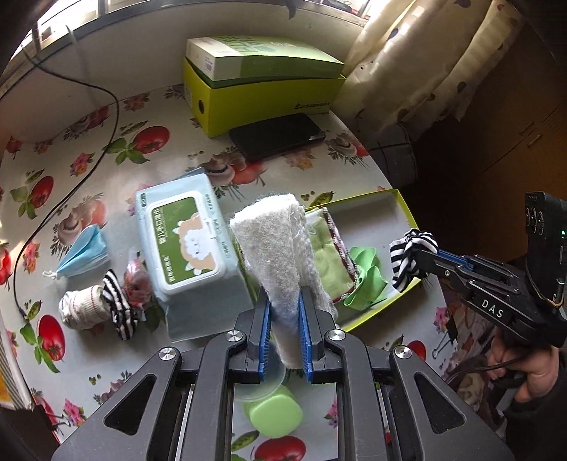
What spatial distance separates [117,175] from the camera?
254 millimetres

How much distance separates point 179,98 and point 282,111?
0.21 m

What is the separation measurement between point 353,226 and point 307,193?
85mm

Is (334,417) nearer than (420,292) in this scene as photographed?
Yes

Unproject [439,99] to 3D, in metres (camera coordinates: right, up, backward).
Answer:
(0.581, 0.512, -0.520)

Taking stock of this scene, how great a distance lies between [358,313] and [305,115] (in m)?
0.36

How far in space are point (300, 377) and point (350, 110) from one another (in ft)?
1.68

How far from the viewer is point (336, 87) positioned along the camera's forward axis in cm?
34.7

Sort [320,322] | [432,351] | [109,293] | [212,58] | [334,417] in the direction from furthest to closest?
[432,351], [334,417], [212,58], [109,293], [320,322]

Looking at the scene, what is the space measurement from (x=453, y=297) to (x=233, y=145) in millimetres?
1031

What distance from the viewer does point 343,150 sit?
15.04 inches

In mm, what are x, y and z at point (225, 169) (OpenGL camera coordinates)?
(-83, 101, -302)

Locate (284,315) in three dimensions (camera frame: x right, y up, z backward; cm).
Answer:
(0.1, -4.0, -10.9)

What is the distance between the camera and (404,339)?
278mm

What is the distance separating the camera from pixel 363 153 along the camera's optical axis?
38.9 cm

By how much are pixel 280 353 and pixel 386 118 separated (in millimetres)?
538

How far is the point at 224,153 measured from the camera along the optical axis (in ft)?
1.02

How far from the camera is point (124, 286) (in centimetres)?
18.3

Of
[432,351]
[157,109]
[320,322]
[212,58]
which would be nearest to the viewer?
[320,322]

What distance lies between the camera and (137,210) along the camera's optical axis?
193 millimetres

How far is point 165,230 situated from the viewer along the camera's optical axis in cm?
18.5

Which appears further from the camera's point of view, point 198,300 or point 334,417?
point 334,417
